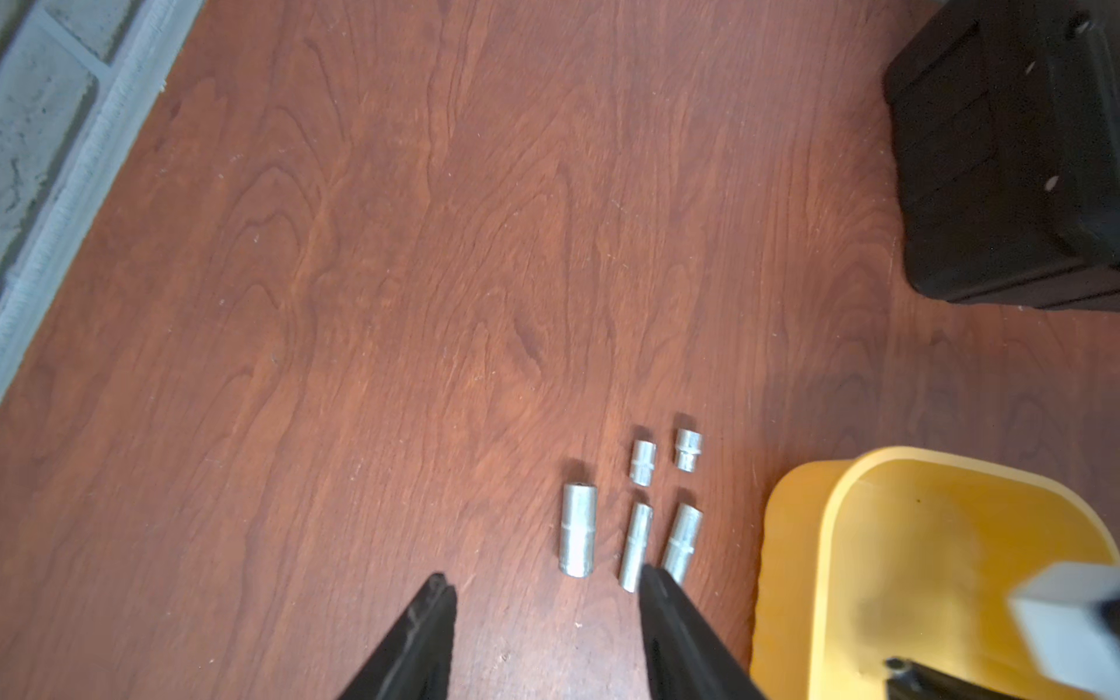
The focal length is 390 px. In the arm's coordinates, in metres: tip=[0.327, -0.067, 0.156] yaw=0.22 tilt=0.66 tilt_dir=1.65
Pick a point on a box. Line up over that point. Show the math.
Box: pixel (908, 546)
Going straight down, the gripper lands at: (528, 490)
Offset right in the image ≈ 0.249 m
Offset up in the image ≈ -0.038 m
Image right, in the arm's axes = (cos(yaw), sin(yaw)) = (cos(0.22), sin(0.22)) = (0.976, 0.218)
Image up, in the arm's axes = (-sin(yaw), cos(yaw)) = (-0.218, 0.976)
Move = offset right * image right + offset up * image up = 0.249 * (0.976, 0.218) + (-0.038) * (-0.218, 0.976) = (0.251, 0.017) m
Target = tip + move = (0.327, -0.067) + (0.251, 0.017) = (0.578, -0.050) m
Length of the move = sqrt(0.251^2 + 0.017^2) = 0.252 m
Lined up before the move (within 0.02 m)? 0.252 >= 0.02, so no
